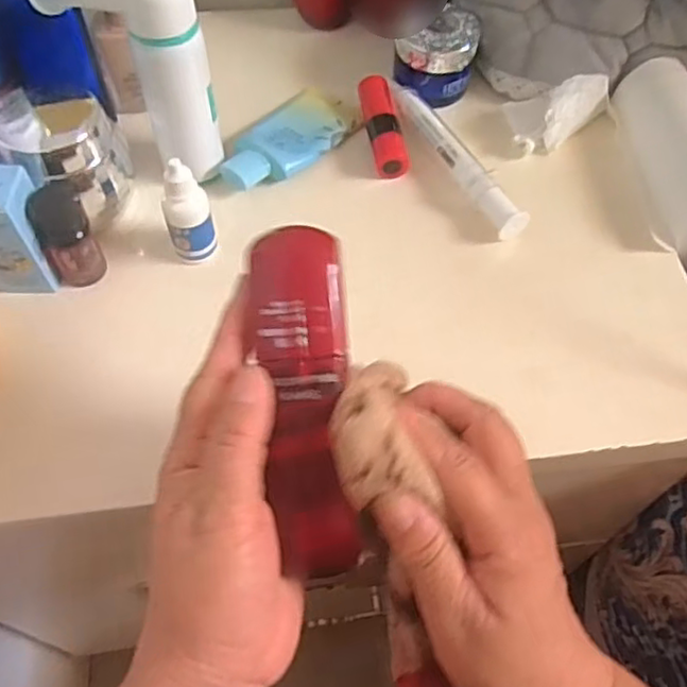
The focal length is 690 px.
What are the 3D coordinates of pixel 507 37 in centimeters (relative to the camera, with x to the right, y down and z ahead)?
(11.3, -21.0, 46.6)

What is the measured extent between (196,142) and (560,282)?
9.26 inches

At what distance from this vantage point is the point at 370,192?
449 millimetres

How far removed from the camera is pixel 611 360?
1.255ft

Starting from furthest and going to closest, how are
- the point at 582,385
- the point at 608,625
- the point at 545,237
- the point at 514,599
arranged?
the point at 608,625 → the point at 545,237 → the point at 582,385 → the point at 514,599

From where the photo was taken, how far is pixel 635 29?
45.0 cm

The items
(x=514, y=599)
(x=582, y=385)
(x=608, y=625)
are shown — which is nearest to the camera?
(x=514, y=599)

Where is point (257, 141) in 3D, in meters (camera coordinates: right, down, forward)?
(-0.055, -0.131, 0.450)

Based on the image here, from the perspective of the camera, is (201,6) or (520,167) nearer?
(520,167)

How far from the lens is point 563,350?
1.270 feet

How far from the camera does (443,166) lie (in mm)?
442

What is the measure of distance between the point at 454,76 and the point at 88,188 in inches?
9.97

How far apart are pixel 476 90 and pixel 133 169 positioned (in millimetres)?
250

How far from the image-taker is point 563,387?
1.230ft

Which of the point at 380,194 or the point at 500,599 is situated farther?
the point at 380,194

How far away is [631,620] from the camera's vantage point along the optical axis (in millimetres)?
506

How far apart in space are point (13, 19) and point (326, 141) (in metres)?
0.195

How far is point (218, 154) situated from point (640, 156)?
0.274 meters

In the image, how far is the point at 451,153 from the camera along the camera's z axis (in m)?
0.438

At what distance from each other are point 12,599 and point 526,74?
54.7cm

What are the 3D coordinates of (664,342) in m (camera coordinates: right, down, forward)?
(0.185, -0.001, 0.388)

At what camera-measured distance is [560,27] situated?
0.454m

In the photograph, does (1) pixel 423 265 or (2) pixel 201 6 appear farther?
(2) pixel 201 6
